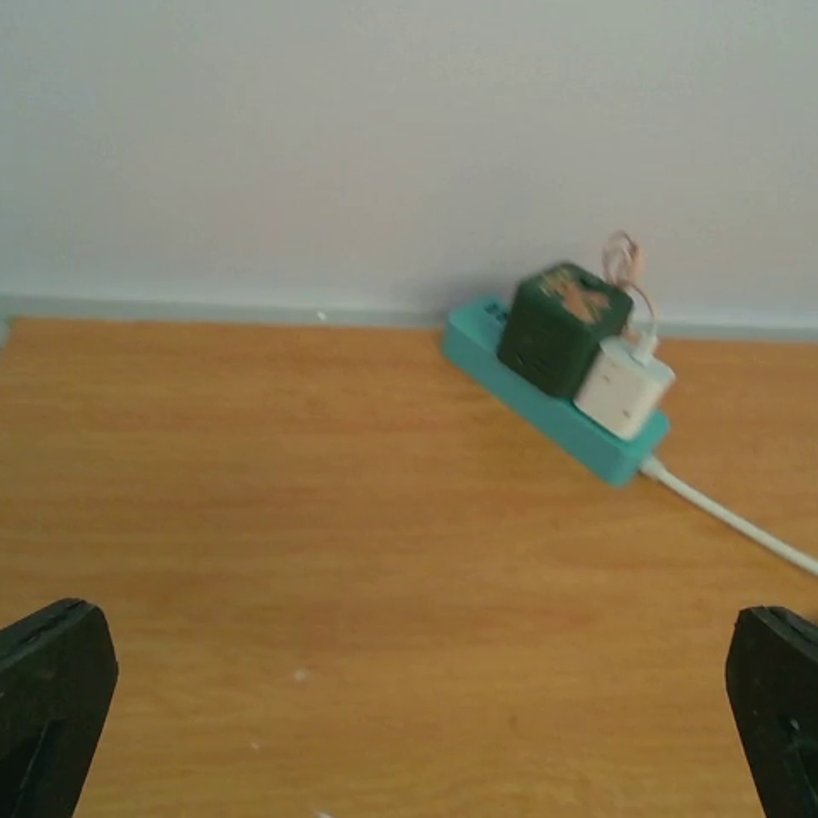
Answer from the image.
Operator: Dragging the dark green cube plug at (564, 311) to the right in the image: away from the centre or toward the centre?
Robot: Away from the centre
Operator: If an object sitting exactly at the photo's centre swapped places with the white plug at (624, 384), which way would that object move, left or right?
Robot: Right
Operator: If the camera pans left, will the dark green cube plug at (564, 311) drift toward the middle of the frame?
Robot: No
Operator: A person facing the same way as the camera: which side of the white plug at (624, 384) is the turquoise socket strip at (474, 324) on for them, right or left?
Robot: Left
